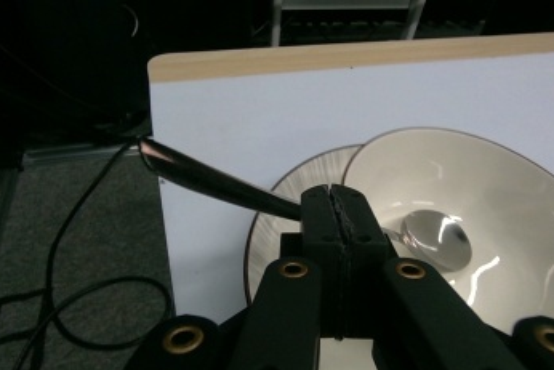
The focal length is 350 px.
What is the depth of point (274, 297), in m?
0.064
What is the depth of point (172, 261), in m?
0.196
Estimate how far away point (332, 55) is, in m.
0.428
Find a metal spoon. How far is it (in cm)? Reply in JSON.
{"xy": [433, 236], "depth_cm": 17.9}
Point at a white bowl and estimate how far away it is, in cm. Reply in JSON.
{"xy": [545, 269], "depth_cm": 15.9}
